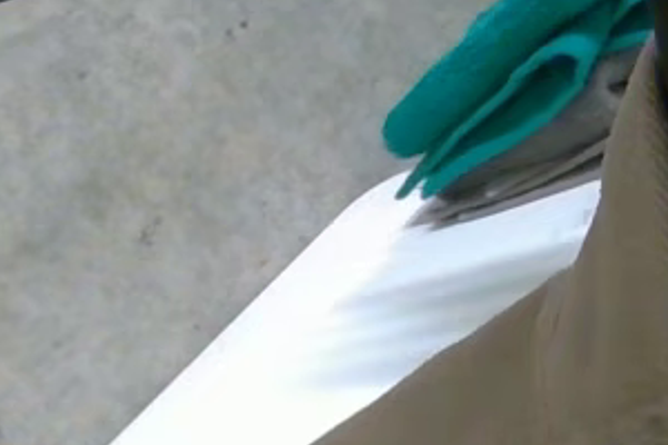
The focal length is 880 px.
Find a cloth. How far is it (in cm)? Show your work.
Location: (528, 54)
Endpoints: (484, 11), (577, 94)
Size in pixels = √((577 − 484)² + (94 − 11)²) = 125 px
Actual size ≈ 6.9 cm
Distance from the camera = focal length × actual size ÷ size in pixels = 880 × 6.9 ÷ 125 = 48.6 cm
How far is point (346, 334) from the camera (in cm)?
54.8
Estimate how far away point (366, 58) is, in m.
0.972
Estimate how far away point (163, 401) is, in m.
0.689
